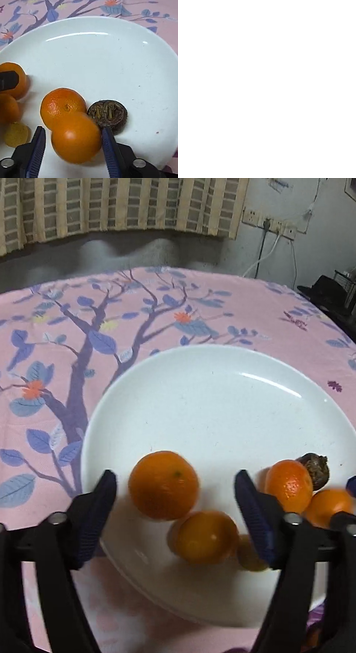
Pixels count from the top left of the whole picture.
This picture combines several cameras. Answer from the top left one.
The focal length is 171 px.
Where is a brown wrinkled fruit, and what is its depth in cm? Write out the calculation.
Position in the image: (108, 113)
Opposite edges: (88, 108), (126, 120)
Span in the image = √((126 - 88)² + (120 - 108)²) = 40 px
Actual span ≈ 3.7 cm
Depth = focal length · actual span / span in the image = 171 · 3.7 / 40 = 15.8 cm
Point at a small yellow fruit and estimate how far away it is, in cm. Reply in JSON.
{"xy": [16, 134], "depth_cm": 15.9}
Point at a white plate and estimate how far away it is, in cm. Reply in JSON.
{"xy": [101, 54], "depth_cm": 22.8}
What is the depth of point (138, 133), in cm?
14.8
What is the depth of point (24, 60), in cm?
25.1
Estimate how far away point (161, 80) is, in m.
0.173
